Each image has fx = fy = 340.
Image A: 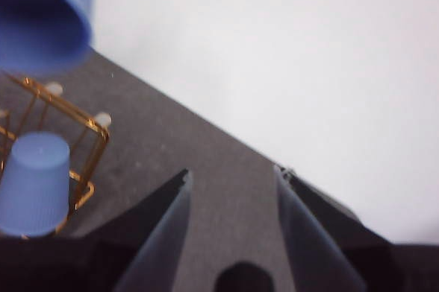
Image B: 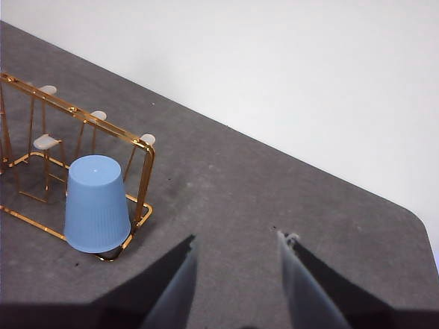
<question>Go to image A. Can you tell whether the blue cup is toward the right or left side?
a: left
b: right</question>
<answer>a</answer>
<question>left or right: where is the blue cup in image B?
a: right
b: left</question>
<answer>b</answer>
